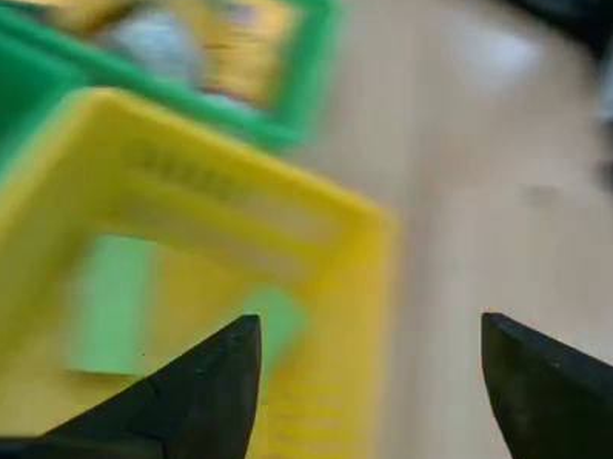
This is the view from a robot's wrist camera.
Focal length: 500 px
jaws-to-yellow slotted plastic tray at (127, 171) translation: Left by 80 mm, up by 20 mm and forward by 78 mm
the green Ticonderoga eraser at (113, 301) sideways distance from gripper: Left by 82 mm
